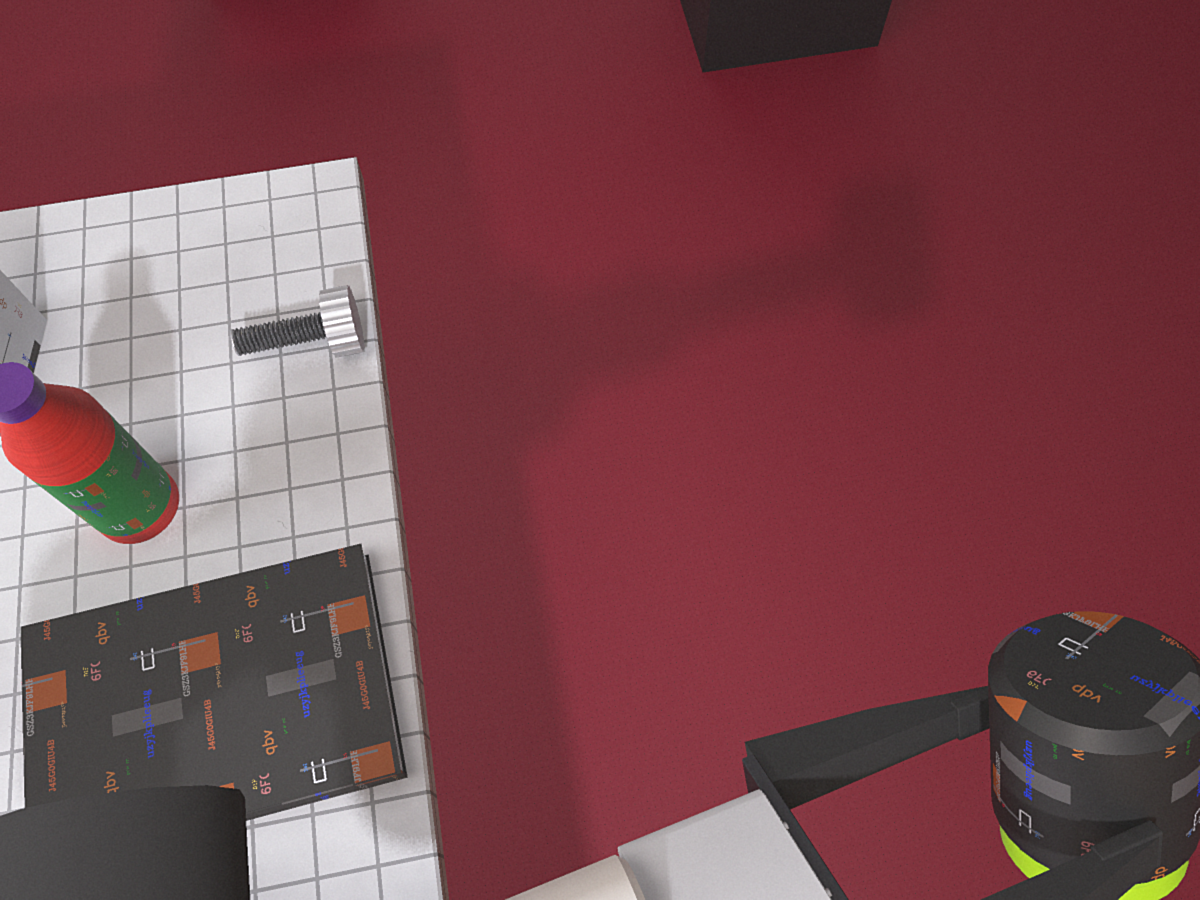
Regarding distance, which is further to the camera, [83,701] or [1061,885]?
[83,701]

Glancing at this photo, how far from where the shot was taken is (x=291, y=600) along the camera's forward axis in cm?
63.3

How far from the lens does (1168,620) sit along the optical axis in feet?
4.614

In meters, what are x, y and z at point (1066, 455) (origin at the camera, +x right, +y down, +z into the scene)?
(0.690, 0.008, 1.512)

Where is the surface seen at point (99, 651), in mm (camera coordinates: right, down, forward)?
(-304, 122, 620)

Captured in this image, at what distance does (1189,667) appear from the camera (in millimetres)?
384

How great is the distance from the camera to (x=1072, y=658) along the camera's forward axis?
0.400 m

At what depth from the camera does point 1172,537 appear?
57.35 inches

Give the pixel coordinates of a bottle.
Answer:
(83,457)

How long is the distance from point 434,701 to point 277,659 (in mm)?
779

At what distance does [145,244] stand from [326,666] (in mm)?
373

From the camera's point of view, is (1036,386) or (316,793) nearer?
(316,793)

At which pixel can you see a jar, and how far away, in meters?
(1094, 741), 0.367 meters

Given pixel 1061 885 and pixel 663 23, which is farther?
pixel 663 23

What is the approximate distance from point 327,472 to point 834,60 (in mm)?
1484

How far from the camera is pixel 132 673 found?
2.015 feet

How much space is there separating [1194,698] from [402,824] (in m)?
0.422

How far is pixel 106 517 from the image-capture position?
2.066 ft

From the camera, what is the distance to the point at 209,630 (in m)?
0.625
